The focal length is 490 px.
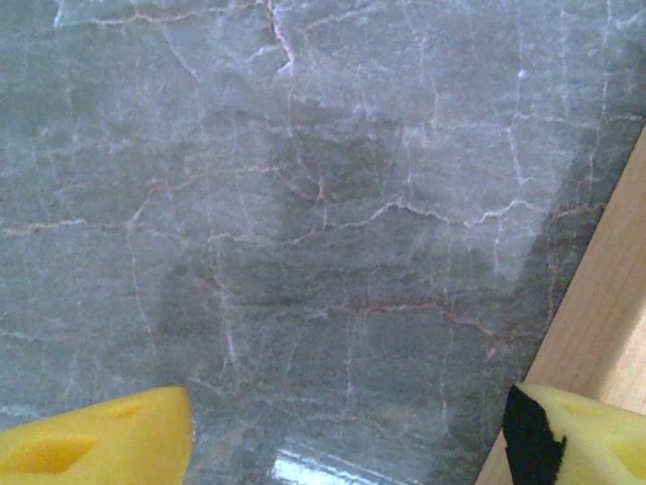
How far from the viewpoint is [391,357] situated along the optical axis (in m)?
0.112

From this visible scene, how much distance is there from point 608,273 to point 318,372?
66mm

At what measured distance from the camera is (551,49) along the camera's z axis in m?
0.100

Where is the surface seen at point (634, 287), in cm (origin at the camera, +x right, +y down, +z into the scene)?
(5.8, 0.8, 8.8)

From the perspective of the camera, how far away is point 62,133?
10.6cm

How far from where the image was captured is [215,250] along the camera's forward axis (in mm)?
109

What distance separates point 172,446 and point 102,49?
81mm

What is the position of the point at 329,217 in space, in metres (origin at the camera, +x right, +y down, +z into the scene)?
(0.001, -0.006, 0.107)

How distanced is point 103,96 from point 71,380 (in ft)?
0.215

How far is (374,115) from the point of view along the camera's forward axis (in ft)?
0.338

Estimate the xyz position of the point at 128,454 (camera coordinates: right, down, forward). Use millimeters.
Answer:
(-29, 31, 72)

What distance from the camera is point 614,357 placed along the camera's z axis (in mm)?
86

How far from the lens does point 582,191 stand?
0.104 meters

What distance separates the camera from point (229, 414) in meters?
0.115

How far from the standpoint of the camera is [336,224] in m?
0.107

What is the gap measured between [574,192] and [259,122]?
7.1 cm

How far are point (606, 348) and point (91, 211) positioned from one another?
110 mm

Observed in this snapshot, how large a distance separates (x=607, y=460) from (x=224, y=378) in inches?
3.12
